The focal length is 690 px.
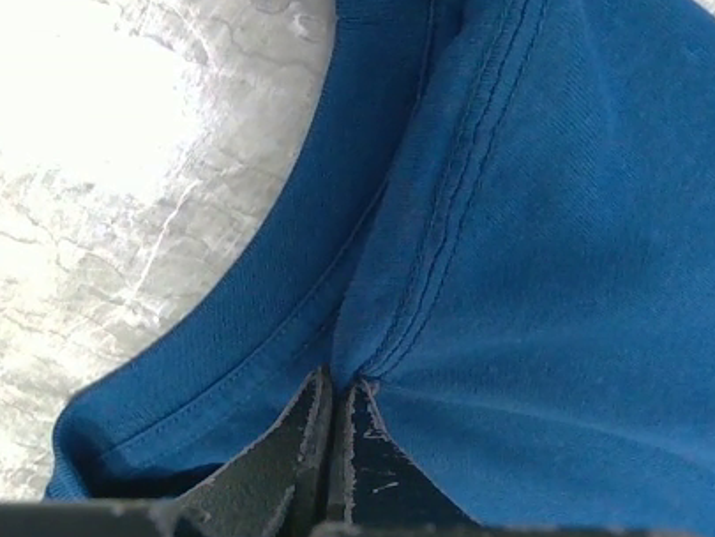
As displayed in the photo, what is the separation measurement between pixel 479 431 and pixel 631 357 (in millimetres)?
43

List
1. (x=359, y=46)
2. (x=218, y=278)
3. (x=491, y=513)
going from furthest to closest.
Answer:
1. (x=491, y=513)
2. (x=218, y=278)
3. (x=359, y=46)

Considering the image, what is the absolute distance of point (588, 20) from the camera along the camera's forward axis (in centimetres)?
13.8

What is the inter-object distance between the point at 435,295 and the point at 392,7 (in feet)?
0.195

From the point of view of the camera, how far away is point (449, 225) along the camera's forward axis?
14.9cm

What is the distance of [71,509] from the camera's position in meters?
0.034

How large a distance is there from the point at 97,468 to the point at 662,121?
0.534 feet

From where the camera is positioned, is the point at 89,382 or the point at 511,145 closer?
the point at 511,145

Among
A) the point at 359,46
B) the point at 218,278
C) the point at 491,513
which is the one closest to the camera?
the point at 359,46

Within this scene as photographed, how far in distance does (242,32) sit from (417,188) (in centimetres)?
4.6

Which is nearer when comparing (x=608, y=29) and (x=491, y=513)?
(x=608, y=29)

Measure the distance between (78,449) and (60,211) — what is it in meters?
0.067

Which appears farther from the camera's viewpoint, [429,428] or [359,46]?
[429,428]

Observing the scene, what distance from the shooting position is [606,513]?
198mm

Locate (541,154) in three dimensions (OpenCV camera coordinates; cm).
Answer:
(3.9, -2.4, 14.7)

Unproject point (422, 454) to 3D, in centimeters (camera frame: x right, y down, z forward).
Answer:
(1.7, 4.9, 17.8)

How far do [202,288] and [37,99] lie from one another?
0.170ft

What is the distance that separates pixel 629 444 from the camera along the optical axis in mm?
186

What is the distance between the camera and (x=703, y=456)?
0.190 m

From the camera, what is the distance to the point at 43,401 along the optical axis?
17.0cm

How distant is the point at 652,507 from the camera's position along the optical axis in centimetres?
20.2

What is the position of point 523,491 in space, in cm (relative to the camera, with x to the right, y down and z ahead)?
(4.7, 6.3, 19.1)

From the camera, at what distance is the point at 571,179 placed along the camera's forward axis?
151mm
